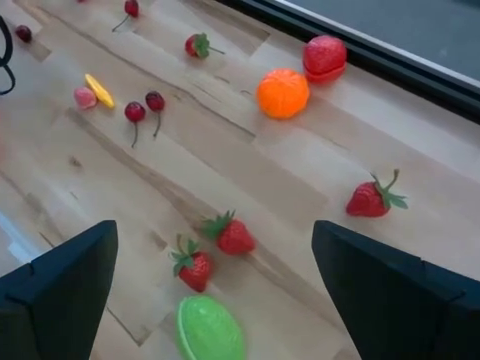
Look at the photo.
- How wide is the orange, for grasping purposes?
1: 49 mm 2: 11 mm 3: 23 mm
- 1
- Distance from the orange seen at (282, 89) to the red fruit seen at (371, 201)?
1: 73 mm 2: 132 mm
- 2
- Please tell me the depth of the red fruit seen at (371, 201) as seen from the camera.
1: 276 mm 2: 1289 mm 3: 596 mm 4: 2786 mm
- 1
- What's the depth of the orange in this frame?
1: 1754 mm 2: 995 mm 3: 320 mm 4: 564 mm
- 3
